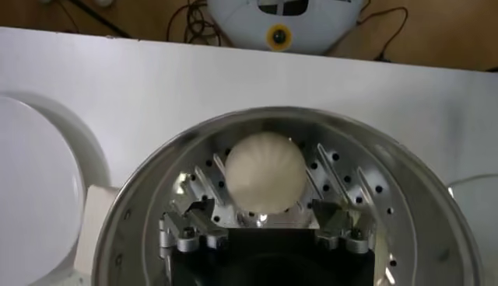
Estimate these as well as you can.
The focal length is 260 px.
**Question:** How broad is the baozi? Tell me briefly.
**Answer:** 7.4 centimetres wide.

**Question:** How far away does the baozi sit from the point where this was shot? Tell me briefly.
**Answer:** Close to 21.5 centimetres.

